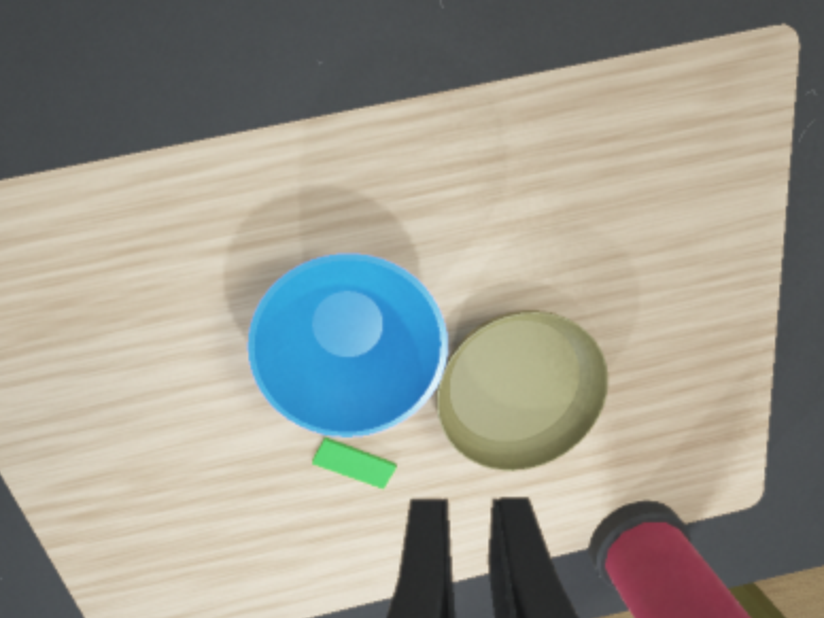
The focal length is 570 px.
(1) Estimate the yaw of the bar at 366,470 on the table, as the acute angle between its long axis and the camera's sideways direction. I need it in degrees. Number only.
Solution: 28
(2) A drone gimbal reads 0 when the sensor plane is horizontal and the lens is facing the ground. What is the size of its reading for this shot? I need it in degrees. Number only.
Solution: 20
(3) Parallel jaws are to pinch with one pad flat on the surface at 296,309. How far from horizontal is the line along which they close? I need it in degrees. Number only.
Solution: 37
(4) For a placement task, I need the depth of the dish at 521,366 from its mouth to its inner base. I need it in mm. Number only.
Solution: 22
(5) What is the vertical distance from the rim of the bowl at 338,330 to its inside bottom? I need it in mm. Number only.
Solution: 50
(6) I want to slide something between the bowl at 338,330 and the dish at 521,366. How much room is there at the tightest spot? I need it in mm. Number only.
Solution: 19
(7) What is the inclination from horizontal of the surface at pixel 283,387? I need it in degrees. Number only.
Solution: 60
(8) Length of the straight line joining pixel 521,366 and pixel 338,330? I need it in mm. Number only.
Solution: 141
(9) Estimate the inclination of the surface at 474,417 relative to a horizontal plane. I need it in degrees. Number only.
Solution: 1
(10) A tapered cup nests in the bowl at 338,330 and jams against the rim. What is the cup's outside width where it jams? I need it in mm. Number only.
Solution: 118
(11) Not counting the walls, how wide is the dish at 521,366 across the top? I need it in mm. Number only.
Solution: 128
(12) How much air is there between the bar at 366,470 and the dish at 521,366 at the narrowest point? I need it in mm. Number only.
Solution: 52
